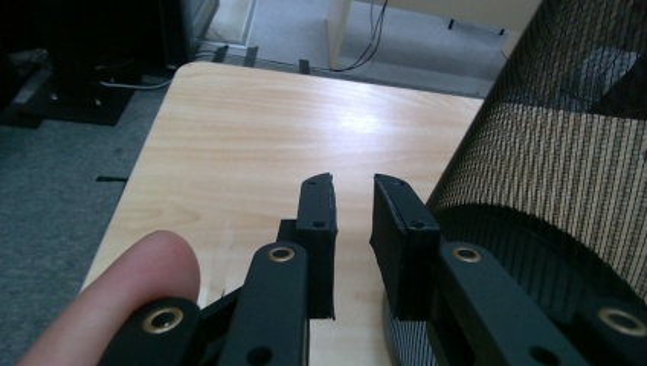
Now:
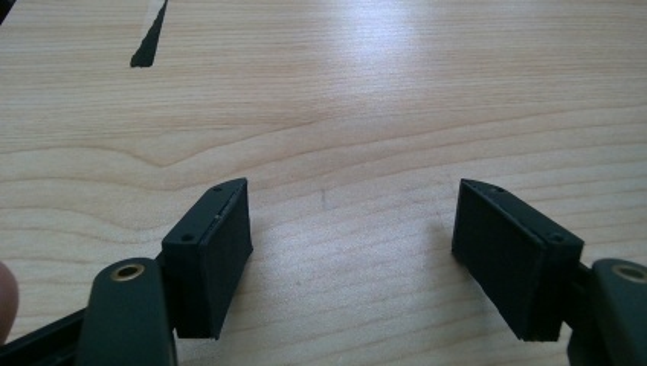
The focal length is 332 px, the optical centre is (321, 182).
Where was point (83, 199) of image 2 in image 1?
out of view
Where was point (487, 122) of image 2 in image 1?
out of view
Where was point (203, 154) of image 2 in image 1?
out of view
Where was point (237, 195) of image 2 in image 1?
on the gripper
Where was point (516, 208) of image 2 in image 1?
on the gripper
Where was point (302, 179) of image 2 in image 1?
out of view
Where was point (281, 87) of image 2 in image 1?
out of view
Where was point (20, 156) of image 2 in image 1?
out of view
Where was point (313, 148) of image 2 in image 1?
out of view
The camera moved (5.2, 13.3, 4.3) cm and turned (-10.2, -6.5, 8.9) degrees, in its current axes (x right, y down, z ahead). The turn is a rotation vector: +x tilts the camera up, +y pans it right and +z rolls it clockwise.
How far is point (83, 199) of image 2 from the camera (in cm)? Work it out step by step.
Same point in image 1: out of view, so can't triangulate
Depth: about 11.5 cm
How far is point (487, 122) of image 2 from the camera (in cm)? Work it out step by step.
Same point in image 1: out of view, so can't triangulate
Depth: about 13.2 cm
